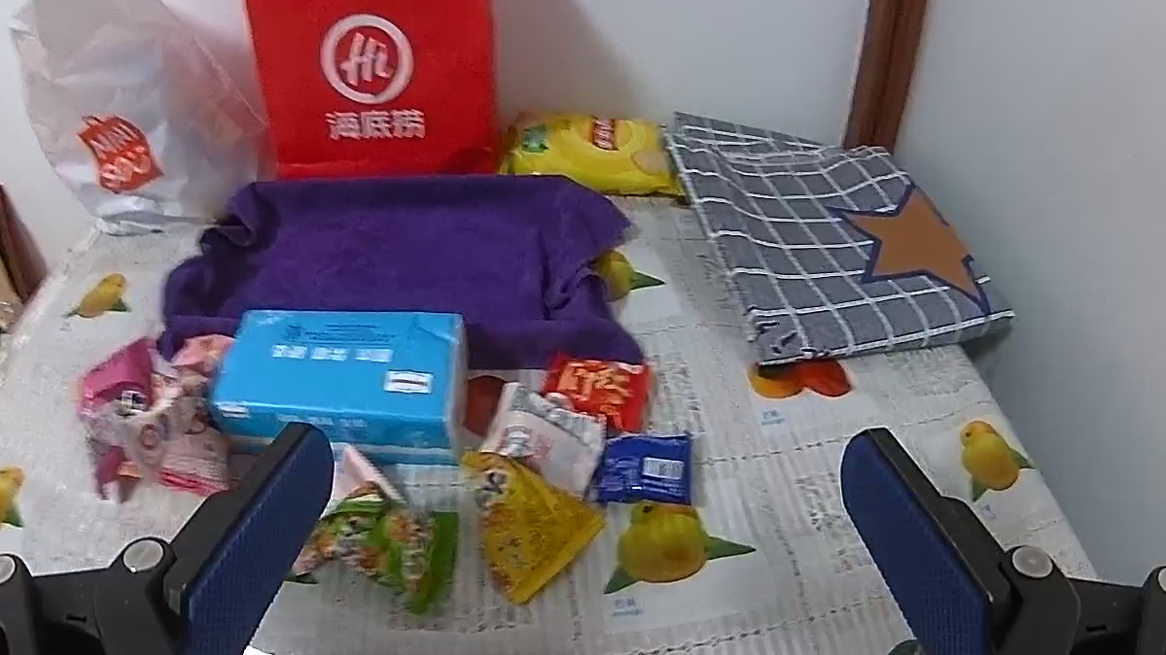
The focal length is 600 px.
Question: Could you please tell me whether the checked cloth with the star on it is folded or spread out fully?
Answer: The checked cloth is folded.

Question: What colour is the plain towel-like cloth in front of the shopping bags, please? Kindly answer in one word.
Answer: Purple

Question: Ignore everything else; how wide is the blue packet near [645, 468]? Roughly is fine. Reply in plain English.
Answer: 6cm

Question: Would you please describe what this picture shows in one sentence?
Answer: Two gripper fingers reach over a fruit-patterned table covering with snack packets, a blue package, cloths and shopping bags on it.

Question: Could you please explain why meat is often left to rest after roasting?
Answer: Resting lets the juices settle back through the meat, so fewer run out when it is carved.

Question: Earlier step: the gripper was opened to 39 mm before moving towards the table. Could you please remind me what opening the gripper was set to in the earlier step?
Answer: The gripper was opened to 39 mm.

